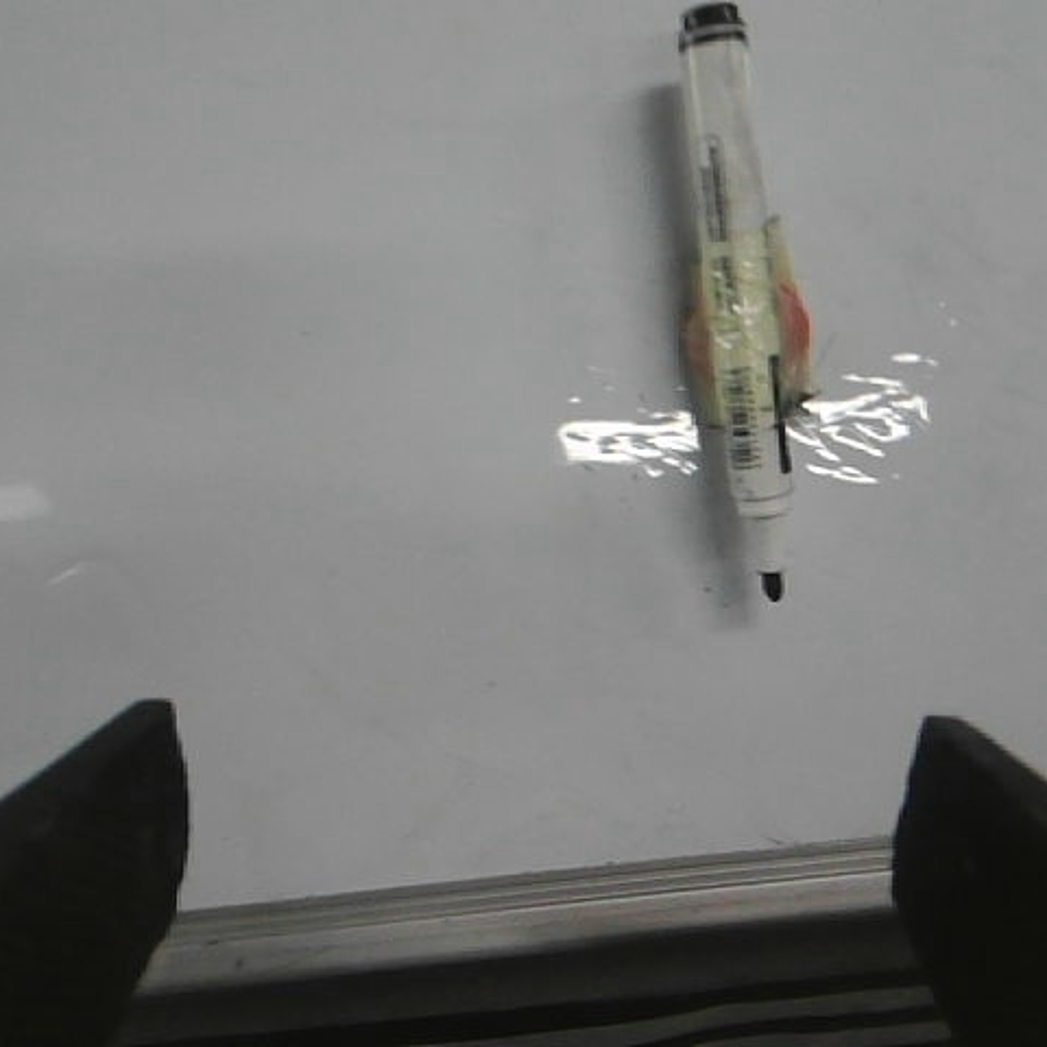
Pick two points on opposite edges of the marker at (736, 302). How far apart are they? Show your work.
True size ≈ 1.8 cm
Endpoints: (702, 306), (780, 298)
Size in pixels = sqrt((780 - 702)^2 + (306 - 298)^2) = 78 px
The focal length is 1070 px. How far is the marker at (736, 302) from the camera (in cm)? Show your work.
Depth = focal length * true size / size in pixels = 1070 * 1.8 / 78 = 24.7 cm
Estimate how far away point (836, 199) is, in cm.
26.6
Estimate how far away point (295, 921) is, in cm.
27.8
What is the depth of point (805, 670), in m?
0.277
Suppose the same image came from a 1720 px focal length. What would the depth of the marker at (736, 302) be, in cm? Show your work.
Depth = focal length * true size / size in pixels = 1720 * 1.8 / 78 = 39.7 cm
